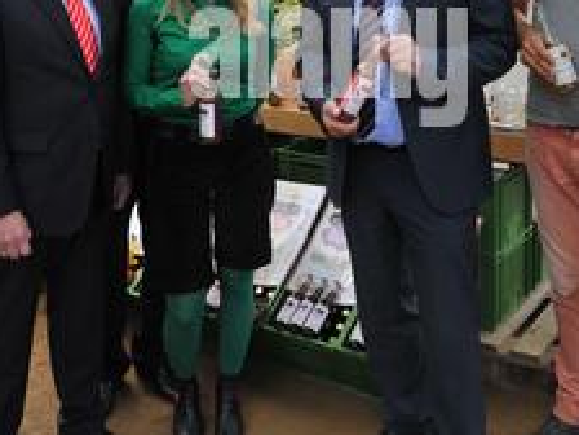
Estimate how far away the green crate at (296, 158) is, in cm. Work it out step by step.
Edges: (273, 161), (326, 161)
True span ≈ 22.7 cm
Apparent span = 326 - 273 = 53 px
Focal length ≈ 890 px
Depth = focal length * true span / apparent span = 890 * 22.7 / 53 = 381.2 cm
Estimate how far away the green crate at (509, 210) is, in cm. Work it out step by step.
Edges: (501, 165), (501, 254)
True span ≈ 33.4 cm
Apparent span = 254 - 165 = 89 px
Depth = focal length * true span / apparent span = 890 * 33.4 / 89 = 334.0 cm
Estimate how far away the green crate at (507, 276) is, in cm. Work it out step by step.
Edges: (484, 242), (484, 331)
True span ≈ 33.6 cm
Apparent span = 331 - 242 = 89 px
Depth = focal length * true span / apparent span = 890 * 33.6 / 89 = 336.0 cm
